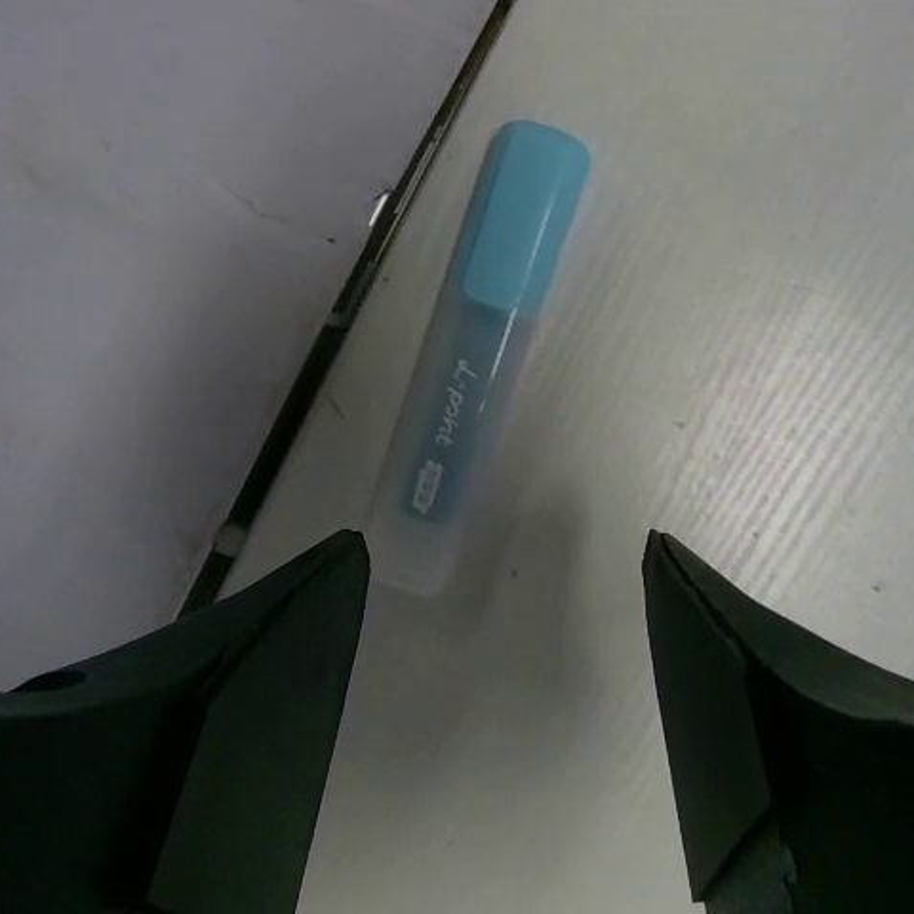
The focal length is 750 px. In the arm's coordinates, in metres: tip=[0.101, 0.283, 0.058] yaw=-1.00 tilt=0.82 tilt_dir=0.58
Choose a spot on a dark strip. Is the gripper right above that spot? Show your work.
Dark strip: pixel (336, 343)
Where the gripper would land: (512, 521)
Offset right in the image ≈ -0.045 m
Offset up in the image ≈ 0.046 m
Image right, in the arm's axes = (cos(yaw), sin(yaw)) = (cos(-1.00), sin(-1.00)) = (0.540, -0.841)
Image up, in the arm's axes = (-sin(yaw), cos(yaw)) = (0.841, 0.540)
Move = offset right × image right + offset up × image up = -0.045 × (0.540, -0.841) + 0.046 × (0.841, 0.540) = (0.014, 0.063) m
New position = tip + move = (0.101, 0.283) + (0.014, 0.063) = (0.115, 0.346) m
Length of the move = √(0.014² + 0.063²) = 0.065 m
Lined up (within 0.02 m)? 0.065 ≥ 0.02, so no
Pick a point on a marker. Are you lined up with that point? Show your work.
Marker: pixel (488, 343)
Where the gripper would land: (512, 521)
Offset right in the image ≈ -0.006 m
Offset up in the image ≈ 0.044 m
Image right, in the arm's axes = (cos(yaw), sin(yaw)) = (cos(-1.00), sin(-1.00)) = (0.540, -0.841)
Image up, in the arm's axes = (-sin(yaw), cos(yaw)) = (0.841, 0.540)
Move = offset right × image right + offset up × image up = -0.006 × (0.540, -0.841) + 0.044 × (0.841, 0.540) = (0.034, 0.029) m
New position = tip + move = (0.101, 0.283) + (0.034, 0.029) = (0.135, 0.312) m
Length of the move = √(0.034² + 0.029²) = 0.045 m
Lined up (within 0.02 m)? 0.045 ≥ 0.02, so no
